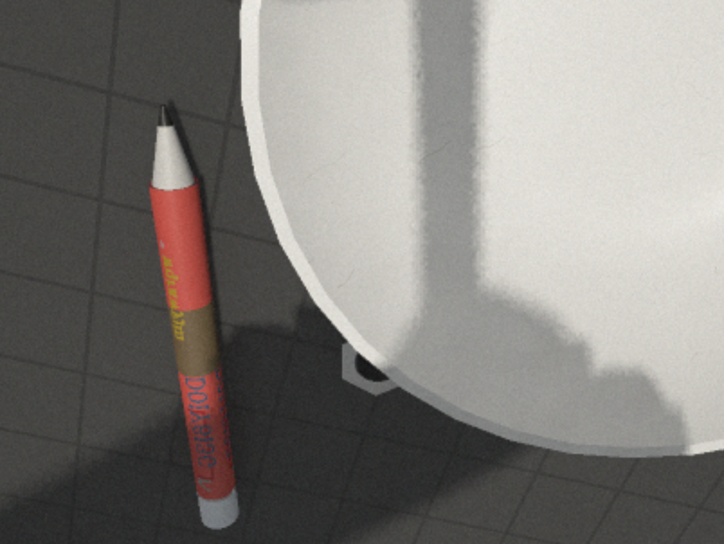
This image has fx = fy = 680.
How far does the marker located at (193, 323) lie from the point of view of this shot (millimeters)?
About 180 millimeters
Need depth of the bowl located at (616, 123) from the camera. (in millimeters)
About 158 millimeters
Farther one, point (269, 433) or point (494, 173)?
Point (269, 433)
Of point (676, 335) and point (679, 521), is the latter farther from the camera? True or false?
True
